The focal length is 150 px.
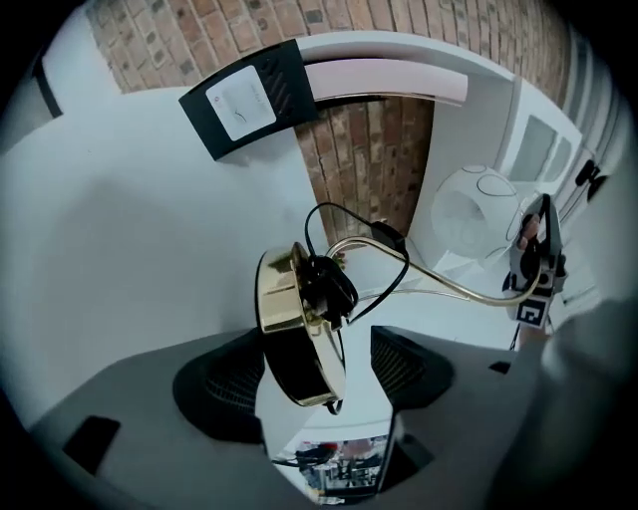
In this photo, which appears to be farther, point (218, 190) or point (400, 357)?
point (218, 190)

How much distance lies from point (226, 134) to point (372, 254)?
70.8 cm

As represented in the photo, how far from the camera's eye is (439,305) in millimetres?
817

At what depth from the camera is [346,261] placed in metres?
0.728

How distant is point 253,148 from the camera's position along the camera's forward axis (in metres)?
0.228

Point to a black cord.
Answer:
(390, 237)

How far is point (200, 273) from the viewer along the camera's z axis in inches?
5.07

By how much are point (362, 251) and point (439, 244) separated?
352 mm

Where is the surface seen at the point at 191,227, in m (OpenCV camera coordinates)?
(-0.126, -0.026, 0.120)

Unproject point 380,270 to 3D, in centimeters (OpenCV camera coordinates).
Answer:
(27.4, 7.6, 66.1)

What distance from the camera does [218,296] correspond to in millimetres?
149

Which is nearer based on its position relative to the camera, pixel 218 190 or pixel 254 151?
pixel 218 190

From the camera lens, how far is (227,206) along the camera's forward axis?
0.172 metres

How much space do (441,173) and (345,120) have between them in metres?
0.355

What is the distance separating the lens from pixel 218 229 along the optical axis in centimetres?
15.7

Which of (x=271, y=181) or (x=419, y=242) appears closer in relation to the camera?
(x=271, y=181)

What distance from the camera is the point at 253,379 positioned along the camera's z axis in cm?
6.7

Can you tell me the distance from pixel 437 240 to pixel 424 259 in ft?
0.492

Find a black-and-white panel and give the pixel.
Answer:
(249, 94)
